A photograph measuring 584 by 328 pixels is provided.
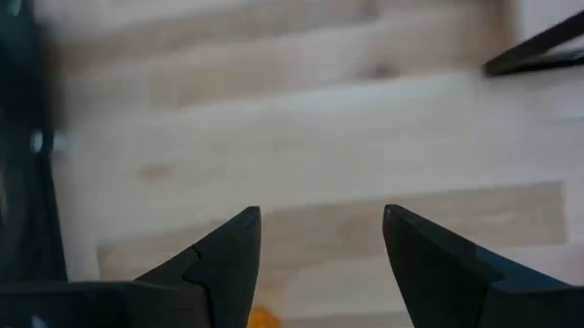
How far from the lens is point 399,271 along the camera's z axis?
0.09 meters

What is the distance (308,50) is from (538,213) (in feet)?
0.68

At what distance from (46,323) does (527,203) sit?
0.28 metres

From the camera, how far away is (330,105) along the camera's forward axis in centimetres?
24.4

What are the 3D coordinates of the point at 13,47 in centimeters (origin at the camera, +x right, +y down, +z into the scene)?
(-20.8, -8.7, 23.6)

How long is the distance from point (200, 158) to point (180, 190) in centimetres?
3.2

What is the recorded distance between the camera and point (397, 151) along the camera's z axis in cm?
24.0

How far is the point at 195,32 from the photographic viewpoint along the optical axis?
255 millimetres

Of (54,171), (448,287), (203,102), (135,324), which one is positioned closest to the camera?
(135,324)

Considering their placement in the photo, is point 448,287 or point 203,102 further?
point 203,102

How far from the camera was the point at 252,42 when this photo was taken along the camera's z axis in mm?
249

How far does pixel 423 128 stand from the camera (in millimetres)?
237

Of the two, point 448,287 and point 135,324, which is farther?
point 448,287

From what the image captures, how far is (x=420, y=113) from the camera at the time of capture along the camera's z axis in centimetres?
23.6

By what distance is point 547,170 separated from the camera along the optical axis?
0.741 ft

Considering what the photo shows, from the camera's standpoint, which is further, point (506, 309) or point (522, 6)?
point (522, 6)

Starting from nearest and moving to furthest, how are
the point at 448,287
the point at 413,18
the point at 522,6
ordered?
the point at 448,287, the point at 522,6, the point at 413,18

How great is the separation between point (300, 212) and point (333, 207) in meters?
0.03

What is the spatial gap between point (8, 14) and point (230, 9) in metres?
0.16

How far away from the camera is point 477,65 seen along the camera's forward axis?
229 millimetres

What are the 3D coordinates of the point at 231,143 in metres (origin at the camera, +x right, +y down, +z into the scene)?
(-0.048, -0.017, 0.255)

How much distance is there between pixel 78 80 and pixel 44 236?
0.437 ft

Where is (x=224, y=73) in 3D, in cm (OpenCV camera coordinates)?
(-5.4, -7.2, 25.3)
